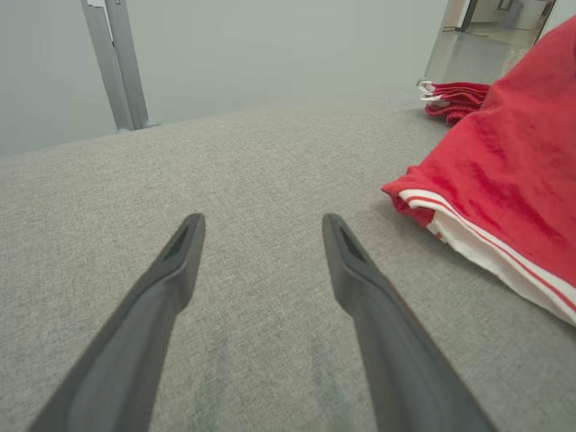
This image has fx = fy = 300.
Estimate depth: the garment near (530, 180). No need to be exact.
21 centimeters
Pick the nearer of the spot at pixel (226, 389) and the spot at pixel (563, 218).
the spot at pixel (226, 389)
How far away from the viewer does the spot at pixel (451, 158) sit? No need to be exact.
22 centimeters
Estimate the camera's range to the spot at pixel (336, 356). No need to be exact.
15 centimeters
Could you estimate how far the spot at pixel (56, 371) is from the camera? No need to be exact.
12 centimeters
